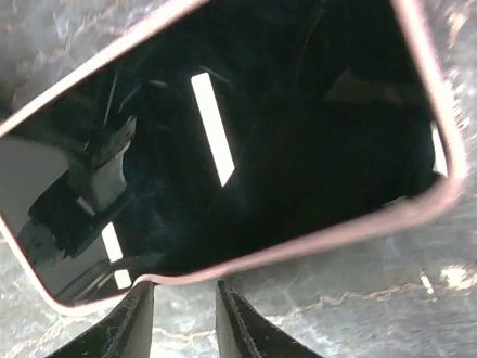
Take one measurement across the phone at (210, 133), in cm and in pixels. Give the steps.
True size ≈ 8.3 cm
Edge pixels: (176, 0), (245, 268)
Apparent size = √((245 - 176)² + (268 - 0)²) = 277 px
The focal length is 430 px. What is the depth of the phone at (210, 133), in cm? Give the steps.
Depth = focal length · true size / apparent size = 430 · 8.3 / 277 = 12.9 cm
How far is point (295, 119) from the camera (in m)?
0.117
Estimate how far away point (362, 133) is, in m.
0.112
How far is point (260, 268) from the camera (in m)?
0.143
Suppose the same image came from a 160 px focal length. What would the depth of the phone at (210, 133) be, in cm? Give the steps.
Depth = focal length · true size / apparent size = 160 · 8.3 / 277 = 4.8 cm
